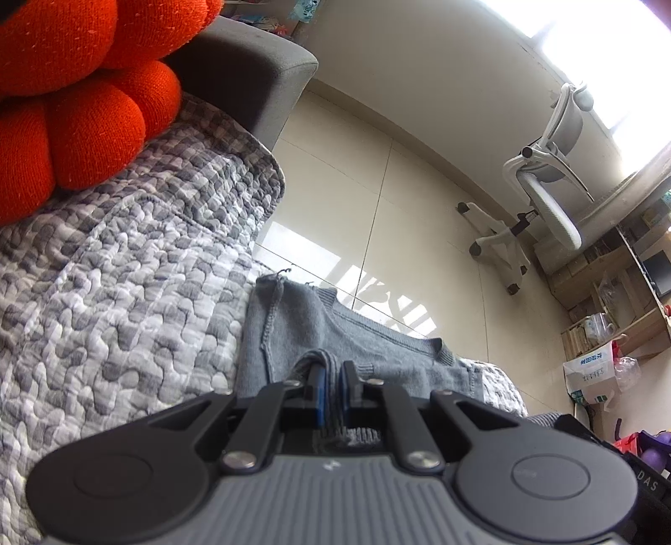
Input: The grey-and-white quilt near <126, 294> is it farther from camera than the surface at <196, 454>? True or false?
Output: true
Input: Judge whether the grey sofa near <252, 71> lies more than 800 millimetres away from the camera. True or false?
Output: false
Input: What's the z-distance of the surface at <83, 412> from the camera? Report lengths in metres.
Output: 0.156 metres
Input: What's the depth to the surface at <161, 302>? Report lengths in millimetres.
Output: 227 millimetres
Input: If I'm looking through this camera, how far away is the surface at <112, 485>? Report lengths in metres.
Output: 0.044 metres
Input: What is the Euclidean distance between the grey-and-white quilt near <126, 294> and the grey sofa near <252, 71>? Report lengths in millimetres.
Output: 321 millimetres
